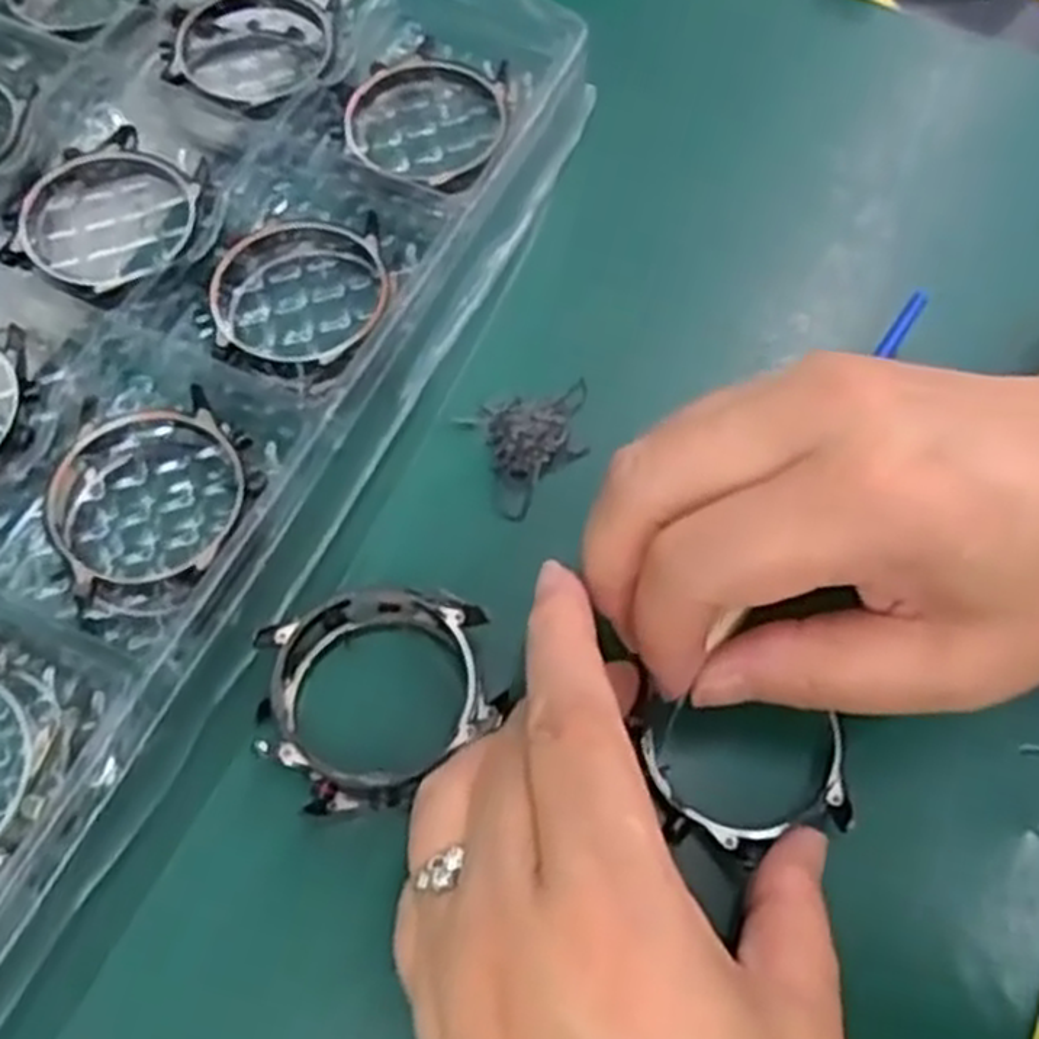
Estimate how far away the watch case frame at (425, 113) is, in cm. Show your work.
Opposite edges: (343, 121), (506, 121)
Actual span ~ 4.7 cm
Span in pixels = 506 - 343 = 163 px
Focal length ~ 1090 px
Distance = focal length * actual span / span in pixels = 1090 * 4.7 / 163 = 31.4 cm
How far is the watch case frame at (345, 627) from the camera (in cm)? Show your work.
Opposite edges: (258, 711), (501, 711)
Actual span ~ 5.6 cm
Span in pixels = 501 - 258 = 243 px
Distance = focal length * actual span / span in pixels = 1090 * 5.6 / 243 = 25.1 cm
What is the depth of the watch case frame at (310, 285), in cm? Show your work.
Opposite edges: (208, 293), (391, 293)
Actual span ~ 4.7 cm
Span in pixels = 391 - 208 = 183 px
Distance = focal length * actual span / span in pixels = 1090 * 4.7 / 183 = 28.0 cm
